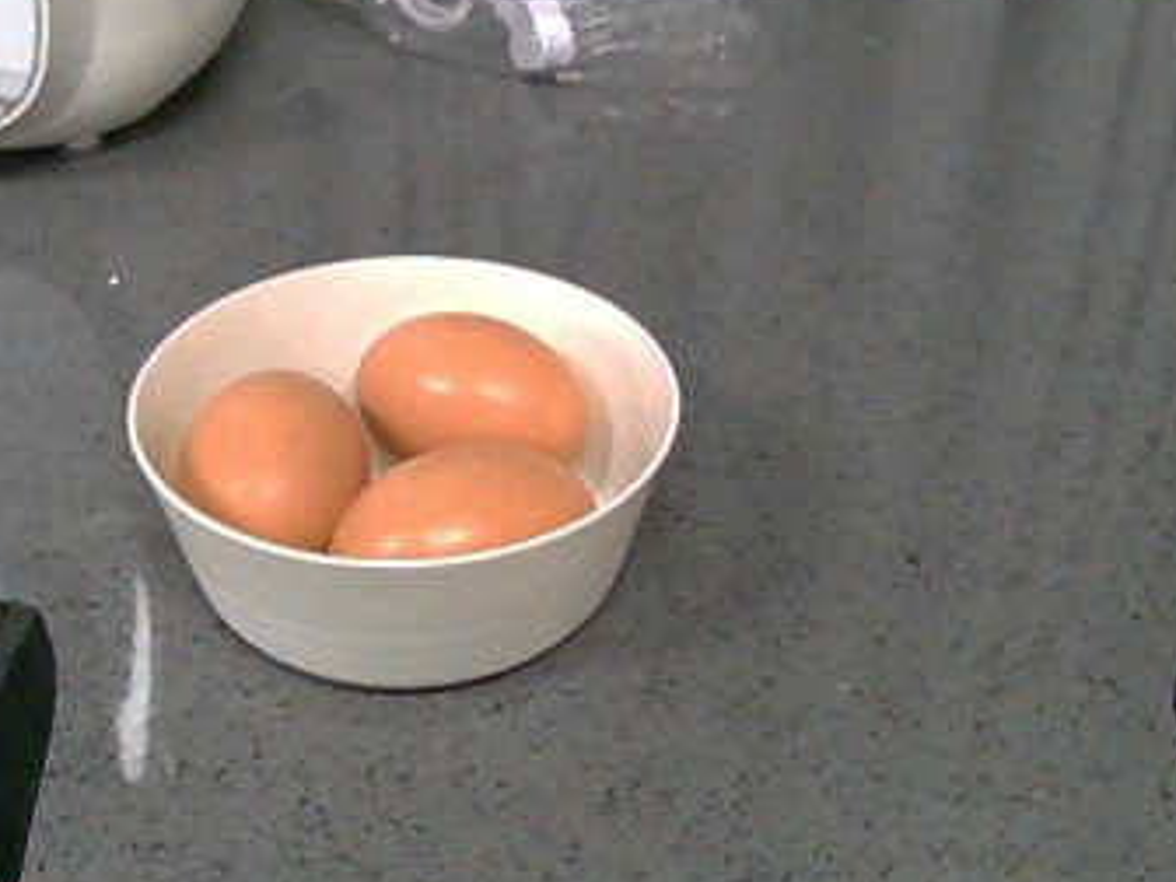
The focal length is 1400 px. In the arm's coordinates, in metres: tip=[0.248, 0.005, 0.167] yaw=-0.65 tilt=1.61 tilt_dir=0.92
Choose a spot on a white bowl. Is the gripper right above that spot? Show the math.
White bowl: at (400, 575)
Spot straight below the gripper: below the picture
Gap right in the picture ≈ -0.025 m
Gap up in the picture ≈ 0.128 m
Picture right, in the arm's axes = (cos(yaw), sin(yaw)) = (cos(-0.65), sin(-0.65)) = (0.796, -0.605)
Picture up, in the arm's axes = (-sin(yaw), cos(yaw)) = (0.605, 0.796)
Move = gap right × picture right + gap up × picture up = -0.025 × (0.796, -0.605) + 0.128 × (0.605, 0.796) = (0.058, 0.117) m
Goal = tip + move = (0.248, 0.005) + (0.058, 0.117) = (0.306, 0.122) m
Length of the move = √(0.058² + 0.117²) = 0.131 m
Lined up (within 0.02 m)? 0.131 ≥ 0.02, so no
